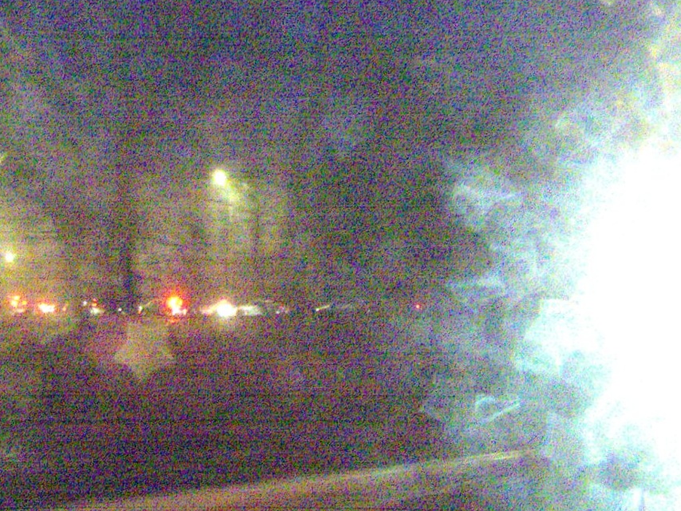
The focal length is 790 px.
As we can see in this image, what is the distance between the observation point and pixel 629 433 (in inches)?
356

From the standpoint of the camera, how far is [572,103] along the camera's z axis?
1943 cm

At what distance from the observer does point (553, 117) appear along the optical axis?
724 inches

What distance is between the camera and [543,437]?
9241mm

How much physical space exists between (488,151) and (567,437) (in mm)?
6455

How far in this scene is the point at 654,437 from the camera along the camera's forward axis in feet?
29.6

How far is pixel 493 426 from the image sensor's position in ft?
31.7

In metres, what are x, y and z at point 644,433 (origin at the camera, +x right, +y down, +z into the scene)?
(3.09, 1.81, 8.93)

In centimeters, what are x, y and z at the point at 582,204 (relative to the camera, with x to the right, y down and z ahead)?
(490, -99, 1787)

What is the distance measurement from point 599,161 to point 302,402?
1205 cm

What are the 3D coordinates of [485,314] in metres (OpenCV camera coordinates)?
(2.45, 1.01, 14.59)

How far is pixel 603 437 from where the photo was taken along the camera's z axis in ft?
27.4

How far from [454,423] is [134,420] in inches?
147

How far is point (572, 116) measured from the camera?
716 inches

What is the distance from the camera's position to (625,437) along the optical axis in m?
8.37
